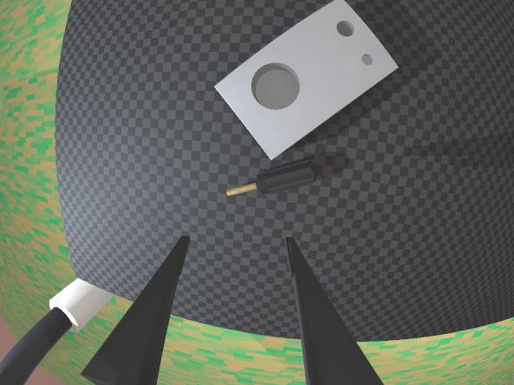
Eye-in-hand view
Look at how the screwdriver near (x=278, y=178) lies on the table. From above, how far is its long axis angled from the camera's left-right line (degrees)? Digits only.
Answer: 17
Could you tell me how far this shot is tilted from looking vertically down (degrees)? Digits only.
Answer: 17
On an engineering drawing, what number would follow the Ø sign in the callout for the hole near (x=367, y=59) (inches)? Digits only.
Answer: 0.4
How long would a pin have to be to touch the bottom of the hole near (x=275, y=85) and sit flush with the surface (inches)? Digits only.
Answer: 1.0
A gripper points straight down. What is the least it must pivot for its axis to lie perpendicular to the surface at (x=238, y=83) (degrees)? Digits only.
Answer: 0
